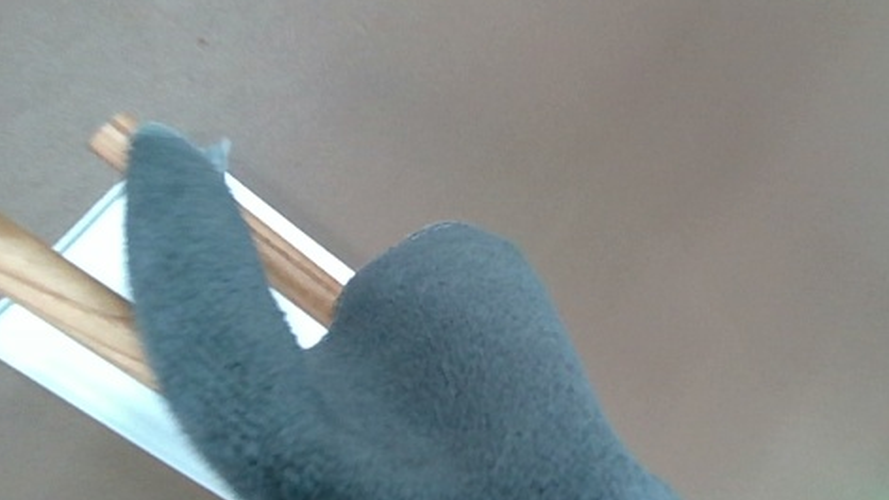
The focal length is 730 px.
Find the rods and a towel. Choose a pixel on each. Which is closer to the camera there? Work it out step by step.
Rods: at (38, 289), depth ≈ 17.0 cm
Towel: at (416, 408), depth ≈ 12.8 cm
Depths: 12.8 < 17.0
Answer: towel
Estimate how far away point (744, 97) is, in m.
0.46
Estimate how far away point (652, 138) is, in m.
0.42
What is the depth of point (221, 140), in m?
0.31
